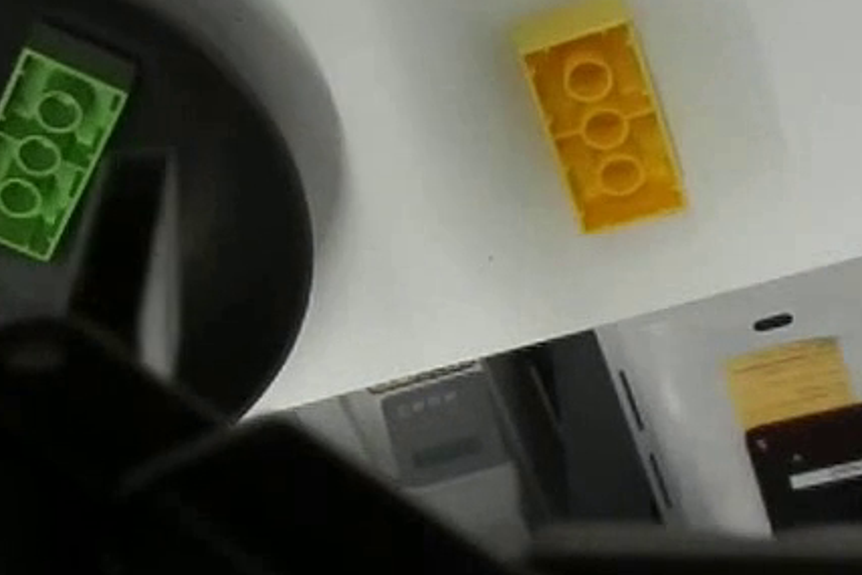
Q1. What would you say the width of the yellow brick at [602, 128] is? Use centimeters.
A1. 3.3

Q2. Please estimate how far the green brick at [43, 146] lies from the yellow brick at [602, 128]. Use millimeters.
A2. 162

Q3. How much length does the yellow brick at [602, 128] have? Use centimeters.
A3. 6.7

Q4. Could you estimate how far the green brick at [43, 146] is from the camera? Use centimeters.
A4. 43.5

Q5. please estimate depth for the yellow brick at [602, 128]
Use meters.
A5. 0.424

